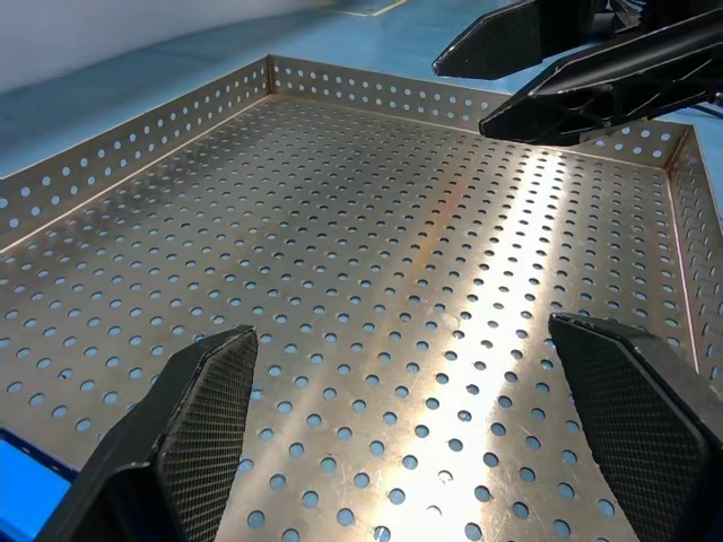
Depth-wise, of the spot at pixel <461, 42> and the spot at pixel <695, 409>, the nearer is the spot at pixel <695, 409>.
The segment joining the spot at pixel <288, 506> and the spot at pixel <665, 472> has a length of 13.8 cm.
The distance separating the spot at pixel <695, 409> and the spot at pixel <676, 102> is roughly 10.4 cm.
